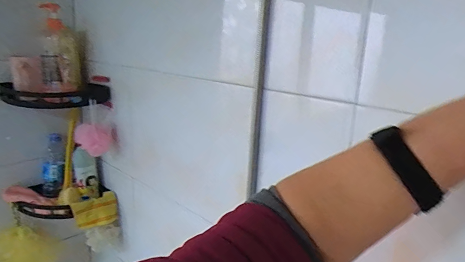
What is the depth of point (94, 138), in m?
0.897
